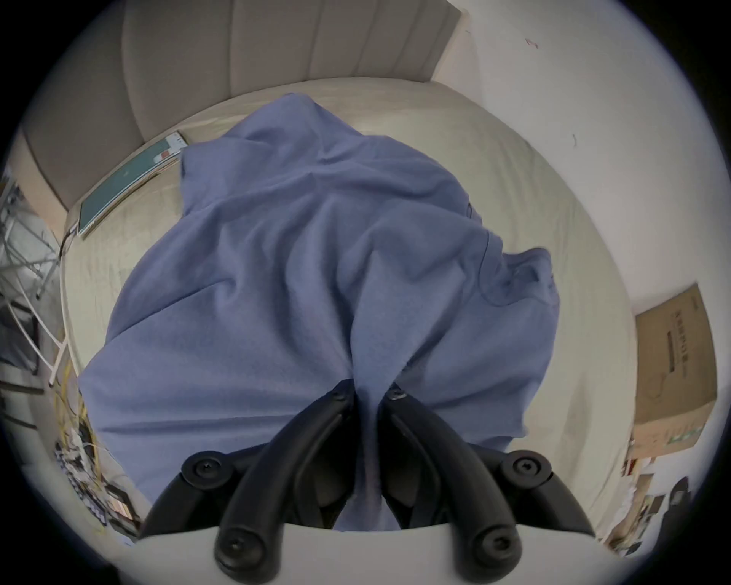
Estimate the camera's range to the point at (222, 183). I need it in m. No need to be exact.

0.14 m.

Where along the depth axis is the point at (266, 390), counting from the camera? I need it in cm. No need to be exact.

11 cm.

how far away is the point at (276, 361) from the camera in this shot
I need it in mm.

113 mm.

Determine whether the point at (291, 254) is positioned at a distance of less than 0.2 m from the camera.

Yes.

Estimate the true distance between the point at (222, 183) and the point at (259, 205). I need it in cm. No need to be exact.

5 cm.

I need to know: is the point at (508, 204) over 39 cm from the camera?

No.

